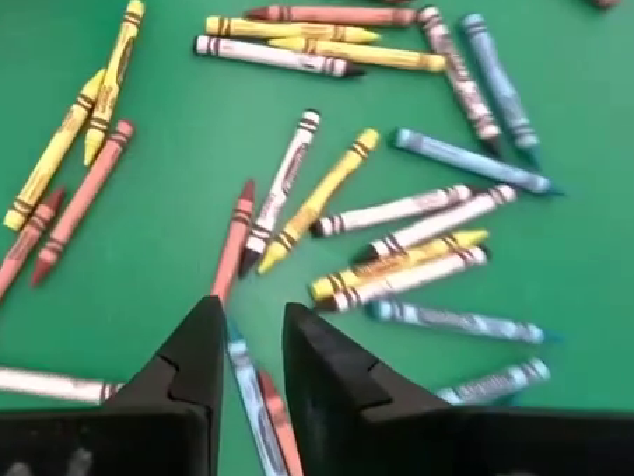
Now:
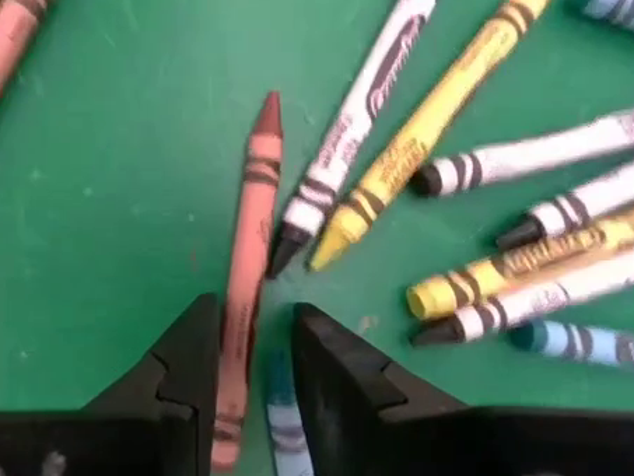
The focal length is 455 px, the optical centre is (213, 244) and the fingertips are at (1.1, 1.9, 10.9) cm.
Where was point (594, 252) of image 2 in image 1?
[404, 264]
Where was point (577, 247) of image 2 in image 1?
[395, 261]
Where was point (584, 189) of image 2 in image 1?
[397, 233]
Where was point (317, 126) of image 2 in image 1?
[260, 198]
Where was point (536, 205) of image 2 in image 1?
[373, 240]
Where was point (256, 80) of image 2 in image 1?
[233, 174]
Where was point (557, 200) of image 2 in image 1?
[384, 238]
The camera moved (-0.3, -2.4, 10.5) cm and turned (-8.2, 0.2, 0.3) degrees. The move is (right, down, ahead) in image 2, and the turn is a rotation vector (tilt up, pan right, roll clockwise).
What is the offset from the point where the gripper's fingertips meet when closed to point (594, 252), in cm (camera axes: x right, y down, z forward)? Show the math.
Match in image 1: (404, 264)
Lens distortion: small
Corrected for the turn = (404, 264) rotated by (8.2, -0.2, -0.3) degrees = (403, 198)
Disparity in x = 403 - 594 = -191 px
Pixels from centre = 403 - 213 = 190 px
Depth = (focal length * move right - pixels from centre * move ahead) / disparity = (455 * (-0.3) - 190 * 10.5) / (-191) = (-136.5 - 1995) / (-191) = -2131.5 / (-191) = 11.2 cm
Right of the camera = (x - centre x) * depth / focal length = (594 - 213) * 11.2 / 455 = 9.4 cm
Down from the camera = (y - centre y) * depth / focal length = (252 - 244) * 11.2 / 455 = 0.2 cm
Offset = (right, down, depth) - fingertips = (9.4, 0.2, 11.2) - (1.1, 1.9, 10.9) = (8.3, -1.7, 0.3) cm
Between the fingers? no
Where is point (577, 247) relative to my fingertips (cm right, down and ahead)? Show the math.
Match in image 1: (395, 261)
Lens distortion: small
Corrected for the turn = (395, 261) rotated by (8.2, -0.2, -0.3) degrees = (394, 195)
Disparity in x = 394 - 577 = -183 px
Pixels from centre = 394 - 213 = 181 px
Depth = (focal length * move right - pixels from centre * move ahead) / disparity = (455 * (-0.3) - 181 * 10.5) / (-183) = (-136.5 - 1900.5) / (-183) = -2037 / (-183) = 11.1 cm
Right of the camera = (x - centre x) * depth / focal length = (577 - 213) * 11.1 / 455 = 8.9 cm
Down from the camera = (y - centre y) * depth / focal length = (247 - 244) * 11.1 / 455 = 0.1 cm
Offset = (right, down, depth) - fingertips = (8.9, 0.1, 11.1) - (1.1, 1.9, 10.9) = (7.8, -1.8, 0.2) cm
Between the fingers? no
